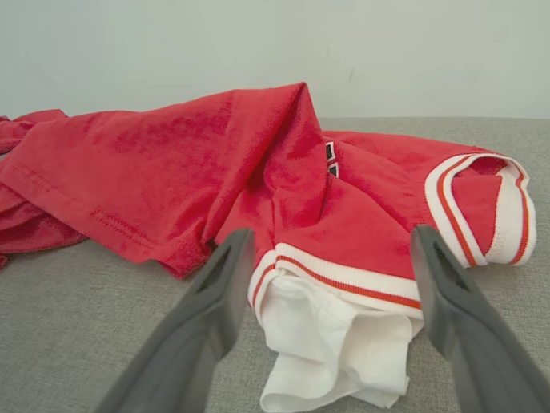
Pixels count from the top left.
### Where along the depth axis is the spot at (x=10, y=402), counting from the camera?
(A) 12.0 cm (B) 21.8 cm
(B) 21.8 cm

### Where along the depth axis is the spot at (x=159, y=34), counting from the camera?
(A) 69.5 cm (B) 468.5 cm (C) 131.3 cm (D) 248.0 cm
(A) 69.5 cm

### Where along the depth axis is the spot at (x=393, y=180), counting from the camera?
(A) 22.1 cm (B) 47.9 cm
(A) 22.1 cm

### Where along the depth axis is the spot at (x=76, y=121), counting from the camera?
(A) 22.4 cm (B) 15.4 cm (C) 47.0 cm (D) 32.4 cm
(D) 32.4 cm

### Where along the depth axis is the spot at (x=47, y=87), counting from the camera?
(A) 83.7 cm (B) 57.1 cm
(A) 83.7 cm

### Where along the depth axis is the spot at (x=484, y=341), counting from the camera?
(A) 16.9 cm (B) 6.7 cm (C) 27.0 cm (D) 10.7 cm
(B) 6.7 cm

